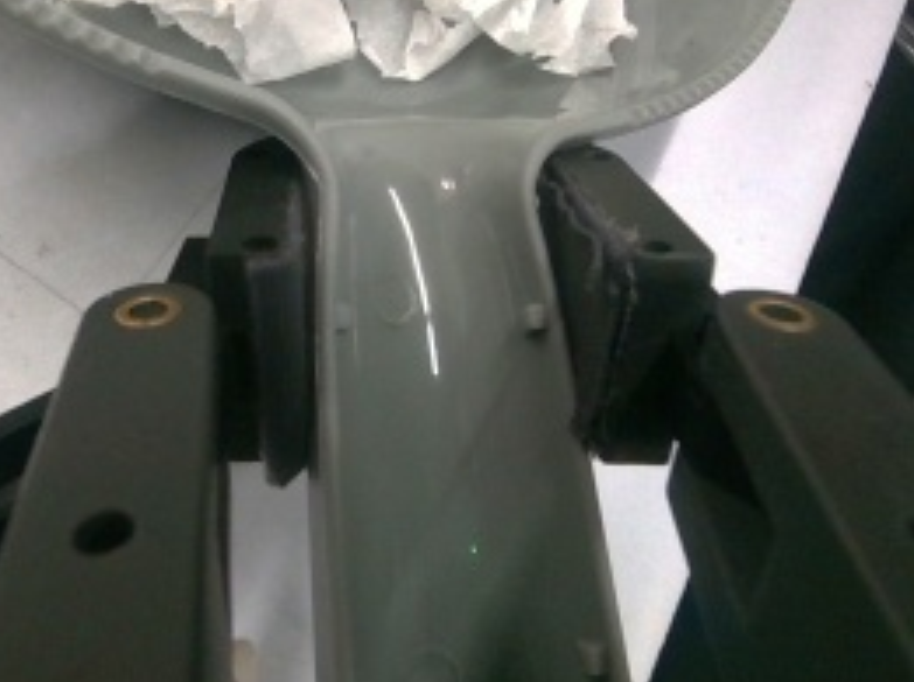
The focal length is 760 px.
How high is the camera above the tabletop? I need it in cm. 11.8 centimetres
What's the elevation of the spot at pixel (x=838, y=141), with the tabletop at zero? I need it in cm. 0.0 centimetres
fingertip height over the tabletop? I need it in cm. 2.2 centimetres
